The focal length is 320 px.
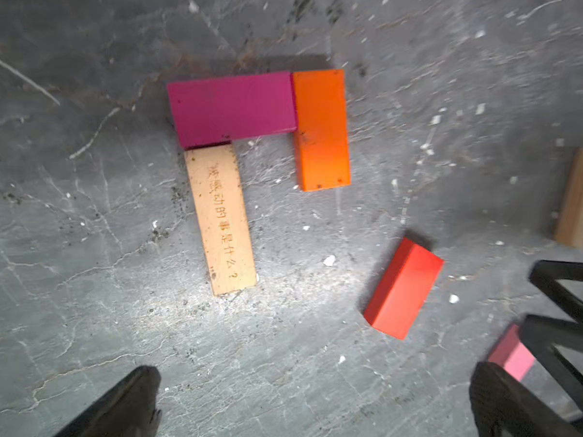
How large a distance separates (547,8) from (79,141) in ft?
0.99

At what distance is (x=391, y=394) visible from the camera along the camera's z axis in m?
0.25

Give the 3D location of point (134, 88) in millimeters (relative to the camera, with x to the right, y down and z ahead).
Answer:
(-77, -60, 164)

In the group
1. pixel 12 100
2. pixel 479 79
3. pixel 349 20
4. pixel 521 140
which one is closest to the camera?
pixel 12 100

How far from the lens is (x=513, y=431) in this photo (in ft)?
0.25

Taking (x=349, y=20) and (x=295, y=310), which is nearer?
(x=349, y=20)

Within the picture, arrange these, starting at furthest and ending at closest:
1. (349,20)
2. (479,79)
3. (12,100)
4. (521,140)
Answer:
(521,140) > (479,79) > (349,20) > (12,100)

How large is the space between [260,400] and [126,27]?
21.8 cm

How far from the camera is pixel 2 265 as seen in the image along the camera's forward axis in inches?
6.69

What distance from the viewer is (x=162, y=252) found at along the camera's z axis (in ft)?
0.61

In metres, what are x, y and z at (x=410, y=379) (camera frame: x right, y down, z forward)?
(0.095, 0.119, 0.255)

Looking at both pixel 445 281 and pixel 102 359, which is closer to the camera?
pixel 102 359

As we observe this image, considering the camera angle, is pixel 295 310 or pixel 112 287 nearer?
pixel 112 287

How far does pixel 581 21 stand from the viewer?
218 mm

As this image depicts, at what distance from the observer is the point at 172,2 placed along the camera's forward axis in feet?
0.52

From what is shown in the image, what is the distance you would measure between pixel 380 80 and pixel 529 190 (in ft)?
0.51

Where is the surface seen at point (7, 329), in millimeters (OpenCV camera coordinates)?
(-142, 52, 177)

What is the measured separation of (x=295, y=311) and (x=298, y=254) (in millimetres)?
37

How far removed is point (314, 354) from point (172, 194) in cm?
13.7

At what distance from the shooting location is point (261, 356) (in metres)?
0.22

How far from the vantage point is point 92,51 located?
0.515ft

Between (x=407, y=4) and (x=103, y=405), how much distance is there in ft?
0.73

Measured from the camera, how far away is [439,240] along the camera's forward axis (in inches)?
9.10
